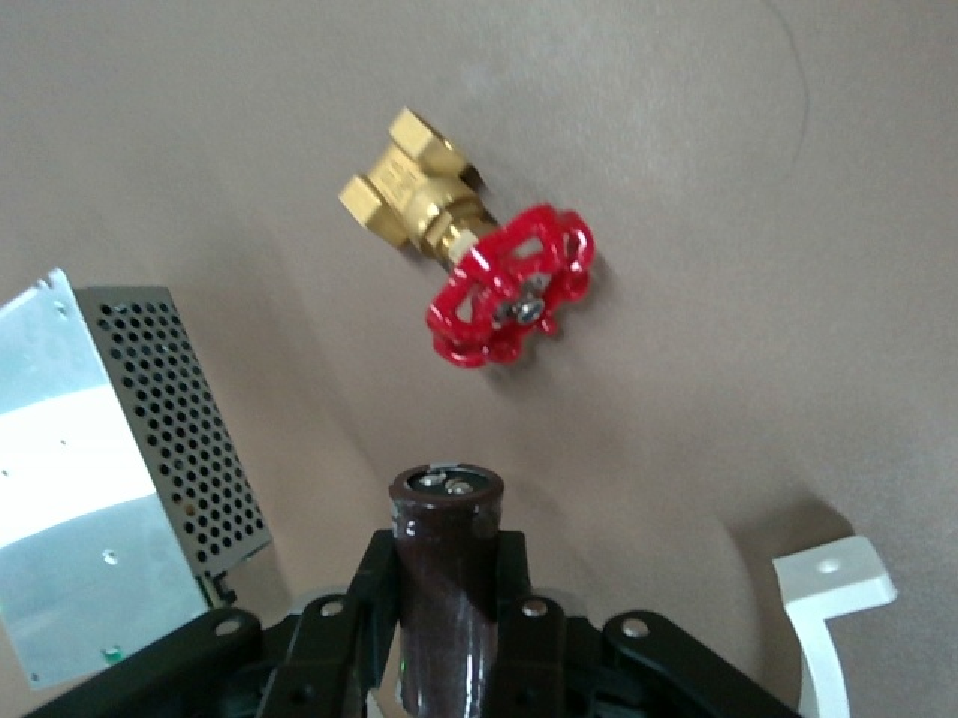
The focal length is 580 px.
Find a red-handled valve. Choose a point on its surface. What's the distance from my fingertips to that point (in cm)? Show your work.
Where the fingertips would meet: pixel (447, 584), depth: about 16.4 cm
Red-handled valve: pixel (503, 292), depth: about 13.8 cm
Ahead = object depth - fingertip depth = 13.8 - 16.4 = -2.6 cm
Right of the fingertips: about 1.5 cm
Down from the fingertips: about -8.0 cm
Total distance = sqrt(ahead^2 + right^2 + down^2) = sqrt((-2.6)^2 + 1.5^2 + (-8.0)^2) = 8.5 cm
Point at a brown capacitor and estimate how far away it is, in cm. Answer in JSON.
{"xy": [446, 504], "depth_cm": 14.1}
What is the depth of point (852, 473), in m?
0.160
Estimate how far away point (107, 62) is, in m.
0.214
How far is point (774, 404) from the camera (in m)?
0.164
